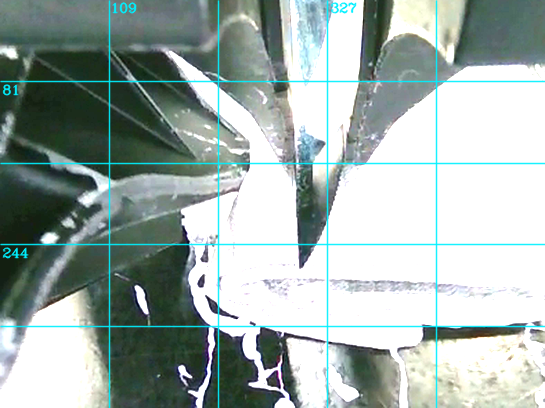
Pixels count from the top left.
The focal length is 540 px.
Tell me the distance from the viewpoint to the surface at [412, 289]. The surface at [412, 289] sits about 0.143 m away.
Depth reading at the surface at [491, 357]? Estimated at 0.153 m.
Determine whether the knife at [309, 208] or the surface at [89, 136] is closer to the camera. The surface at [89, 136].
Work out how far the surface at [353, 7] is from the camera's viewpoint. The surface at [353, 7] sits about 0.096 m away.
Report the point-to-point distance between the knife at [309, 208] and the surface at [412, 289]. ~0.036 m
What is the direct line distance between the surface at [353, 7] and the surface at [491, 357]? About 0.111 m.
